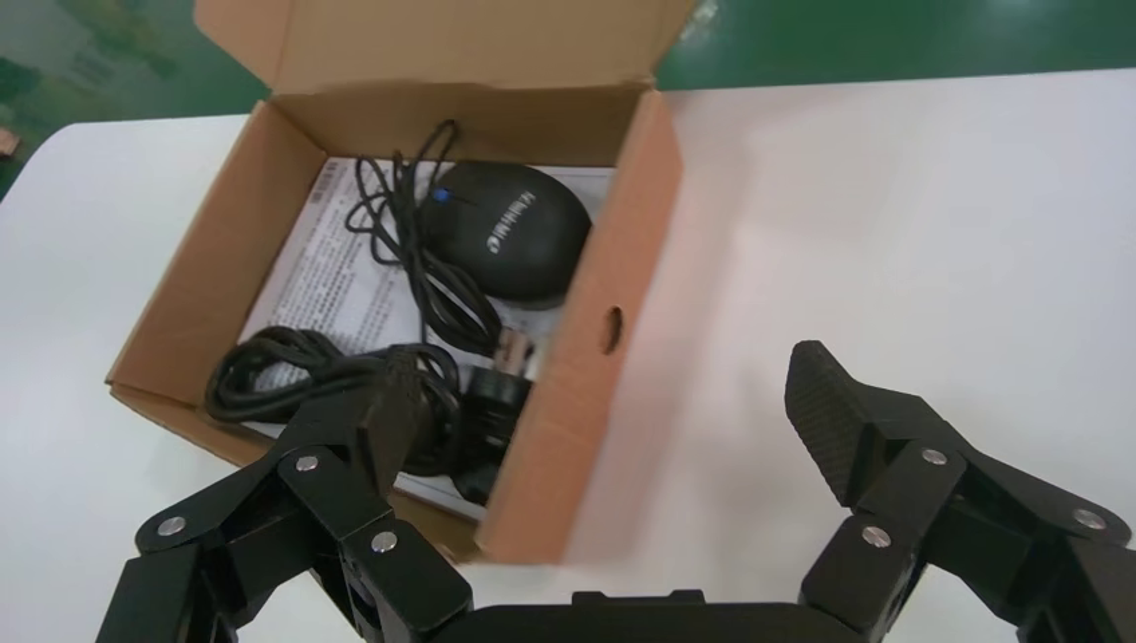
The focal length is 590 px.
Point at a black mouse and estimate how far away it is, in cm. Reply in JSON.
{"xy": [507, 224], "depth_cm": 25.0}
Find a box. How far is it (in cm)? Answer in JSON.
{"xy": [531, 67], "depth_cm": 25.0}
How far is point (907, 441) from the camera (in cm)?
10.5
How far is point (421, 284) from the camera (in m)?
0.260
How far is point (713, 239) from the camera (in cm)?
25.3
